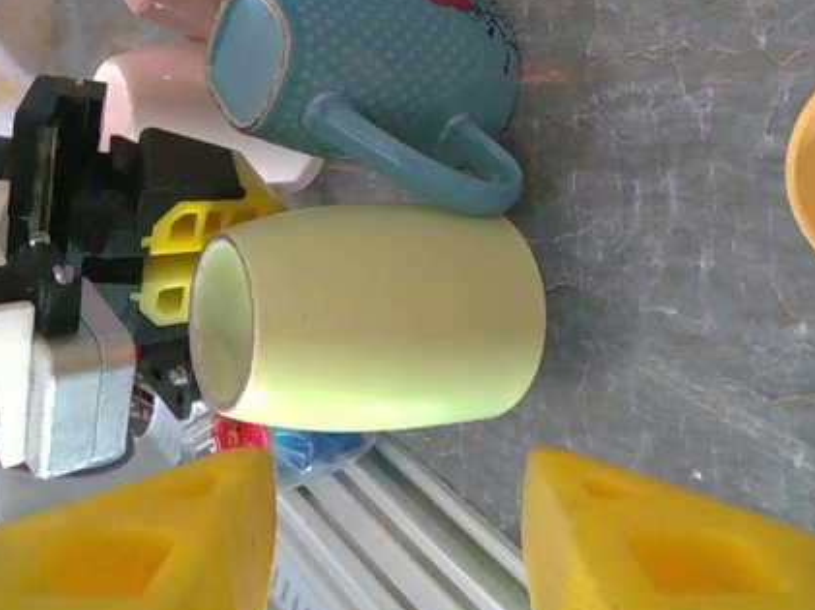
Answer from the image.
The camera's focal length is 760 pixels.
Query: Which direction, left or right, in the camera's frame, would you tell someone to slide the white mug located at (155, 84) so it sits level with the gripper side to side?
Result: right
Query: After turning the image a quarter turn clockwise, would the white mug located at (155, 84) sit below or above the blue mug located at (388, 70)?
Result: above
